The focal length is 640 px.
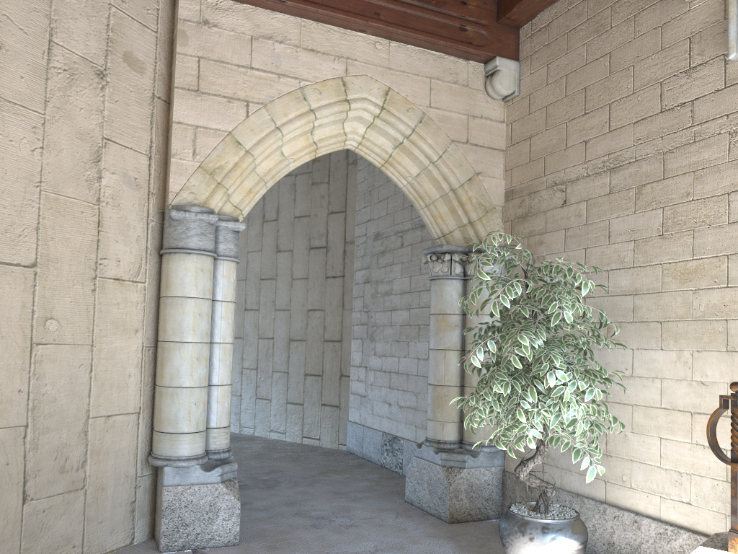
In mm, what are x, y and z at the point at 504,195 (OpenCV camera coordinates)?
(893, -737, 4219)

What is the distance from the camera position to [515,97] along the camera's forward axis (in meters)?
4.17

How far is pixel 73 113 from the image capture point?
9.67ft

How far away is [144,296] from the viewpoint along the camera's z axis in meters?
3.37

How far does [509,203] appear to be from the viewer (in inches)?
164

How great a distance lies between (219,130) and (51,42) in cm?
89

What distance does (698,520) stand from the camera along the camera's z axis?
2793mm

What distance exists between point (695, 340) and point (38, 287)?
9.56 feet

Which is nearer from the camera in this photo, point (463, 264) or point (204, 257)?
point (204, 257)

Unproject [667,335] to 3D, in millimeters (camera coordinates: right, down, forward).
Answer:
(1400, 133, 2993)

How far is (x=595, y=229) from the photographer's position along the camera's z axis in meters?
3.45

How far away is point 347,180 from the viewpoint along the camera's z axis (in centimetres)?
664

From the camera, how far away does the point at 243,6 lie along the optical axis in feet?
11.6

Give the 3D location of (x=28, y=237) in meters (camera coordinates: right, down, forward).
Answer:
(-1.46, -0.30, 2.74)

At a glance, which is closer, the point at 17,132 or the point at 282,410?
the point at 17,132

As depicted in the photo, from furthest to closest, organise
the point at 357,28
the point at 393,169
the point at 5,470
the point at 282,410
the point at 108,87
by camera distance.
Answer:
the point at 282,410
the point at 393,169
the point at 357,28
the point at 108,87
the point at 5,470

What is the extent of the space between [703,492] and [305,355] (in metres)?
4.58

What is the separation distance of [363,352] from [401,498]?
192cm

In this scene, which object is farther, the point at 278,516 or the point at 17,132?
the point at 278,516

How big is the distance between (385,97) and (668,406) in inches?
92.4

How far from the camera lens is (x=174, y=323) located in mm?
3284

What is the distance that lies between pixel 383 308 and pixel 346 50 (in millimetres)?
2552

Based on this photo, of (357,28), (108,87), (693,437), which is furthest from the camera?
(357,28)
